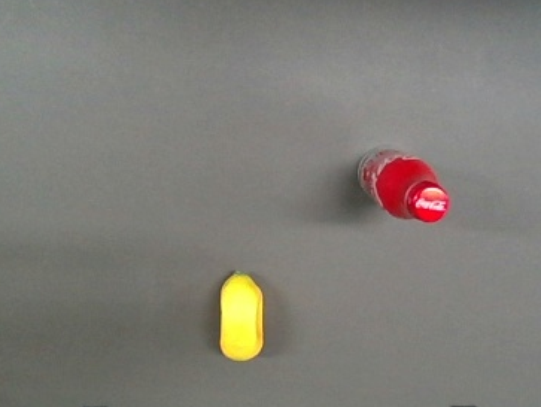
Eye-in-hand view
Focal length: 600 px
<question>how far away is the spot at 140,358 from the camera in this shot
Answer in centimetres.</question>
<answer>About 63.1 centimetres</answer>
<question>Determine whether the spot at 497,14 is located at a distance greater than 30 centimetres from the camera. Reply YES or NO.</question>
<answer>YES</answer>
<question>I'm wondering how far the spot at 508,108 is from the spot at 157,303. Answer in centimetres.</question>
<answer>About 41.0 centimetres</answer>
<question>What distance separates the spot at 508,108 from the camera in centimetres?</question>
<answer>About 58.3 centimetres</answer>
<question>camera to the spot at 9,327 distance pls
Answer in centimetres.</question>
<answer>About 62.6 centimetres</answer>
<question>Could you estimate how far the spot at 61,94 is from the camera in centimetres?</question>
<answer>About 58.1 centimetres</answer>
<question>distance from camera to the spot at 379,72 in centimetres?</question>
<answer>About 57.8 centimetres</answer>
